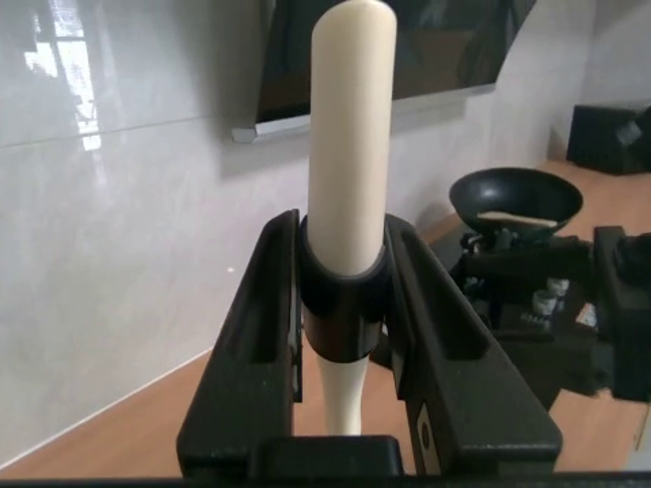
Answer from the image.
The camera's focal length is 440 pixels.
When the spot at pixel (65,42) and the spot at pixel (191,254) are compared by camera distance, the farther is the spot at pixel (191,254).
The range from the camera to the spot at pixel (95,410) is 63 cm.
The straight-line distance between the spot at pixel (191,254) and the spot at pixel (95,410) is 27 cm.
